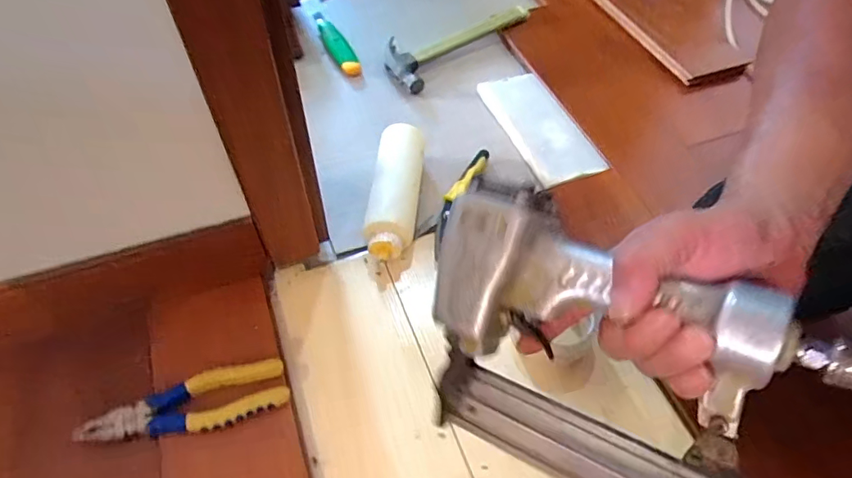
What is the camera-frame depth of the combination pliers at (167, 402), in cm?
47.9
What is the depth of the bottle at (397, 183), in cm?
64.4
